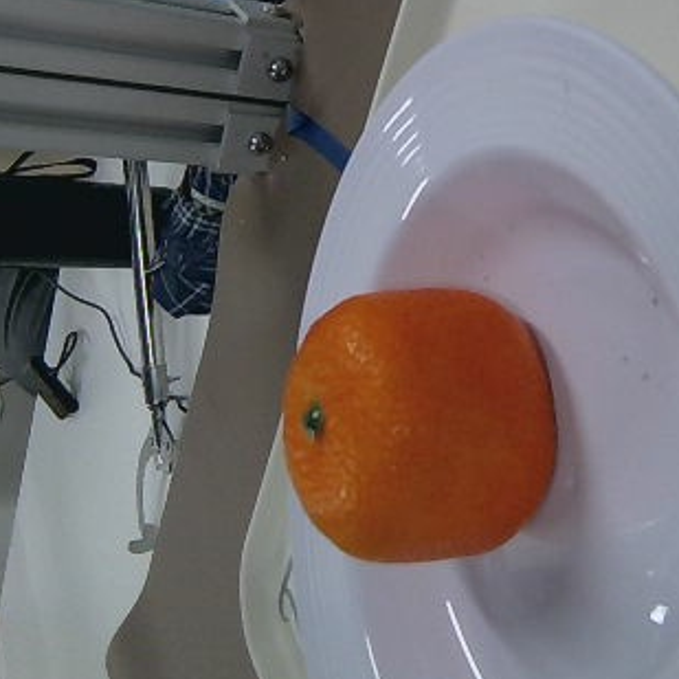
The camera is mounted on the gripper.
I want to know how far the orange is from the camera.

The range from the camera to the orange is 23 cm.

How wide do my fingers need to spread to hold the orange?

The real width of the orange is roughly 6 cm.

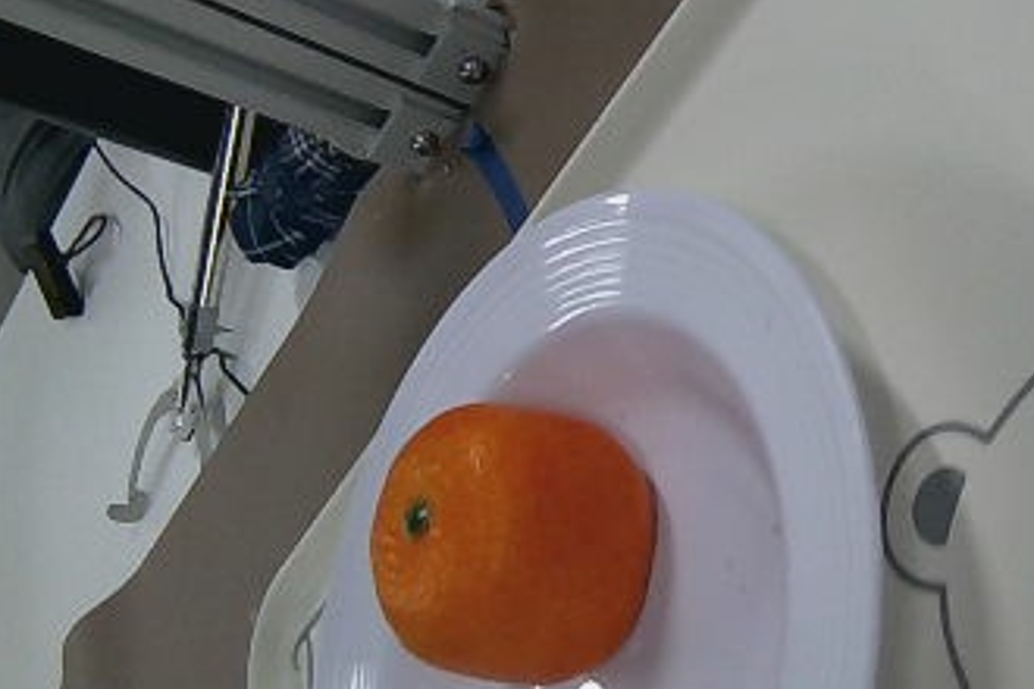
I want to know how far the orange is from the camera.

The range from the camera to the orange is 34 cm.

